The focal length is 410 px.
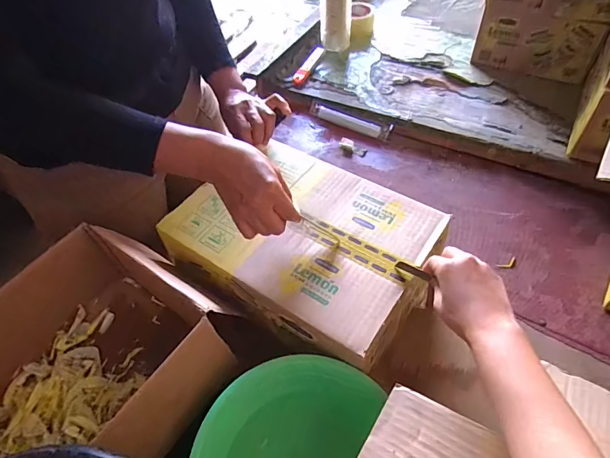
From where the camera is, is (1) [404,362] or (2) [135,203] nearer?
(1) [404,362]

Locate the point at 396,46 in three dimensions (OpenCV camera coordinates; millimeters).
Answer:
(234, -466, 1040)

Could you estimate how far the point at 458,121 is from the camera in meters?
0.826

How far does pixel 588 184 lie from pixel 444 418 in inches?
21.14

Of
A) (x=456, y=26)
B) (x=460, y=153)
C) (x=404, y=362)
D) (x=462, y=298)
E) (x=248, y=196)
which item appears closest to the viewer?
(x=462, y=298)

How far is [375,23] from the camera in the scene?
1.116m

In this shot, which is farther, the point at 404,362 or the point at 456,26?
the point at 456,26

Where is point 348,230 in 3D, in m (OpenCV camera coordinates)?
(0.059, 0.002, 0.542)

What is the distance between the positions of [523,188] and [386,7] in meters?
0.740

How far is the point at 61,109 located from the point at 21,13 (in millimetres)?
124

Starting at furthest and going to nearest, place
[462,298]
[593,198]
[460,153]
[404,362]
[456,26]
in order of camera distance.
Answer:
[456,26] → [460,153] → [593,198] → [404,362] → [462,298]

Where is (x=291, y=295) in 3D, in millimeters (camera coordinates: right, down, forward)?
(-16, 79, 484)

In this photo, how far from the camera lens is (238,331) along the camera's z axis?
0.605m

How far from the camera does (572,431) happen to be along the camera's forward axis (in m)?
0.277

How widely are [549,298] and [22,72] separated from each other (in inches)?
30.87

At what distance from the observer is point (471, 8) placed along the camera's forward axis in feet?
3.660

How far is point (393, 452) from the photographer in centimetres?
38.9

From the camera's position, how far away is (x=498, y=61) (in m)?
0.918

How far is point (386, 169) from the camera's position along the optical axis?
80.7 cm

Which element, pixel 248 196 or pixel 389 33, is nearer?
pixel 248 196

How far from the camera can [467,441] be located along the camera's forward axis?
38.0 cm

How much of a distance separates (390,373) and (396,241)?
18.5 centimetres

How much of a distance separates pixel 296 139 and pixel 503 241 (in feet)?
1.493
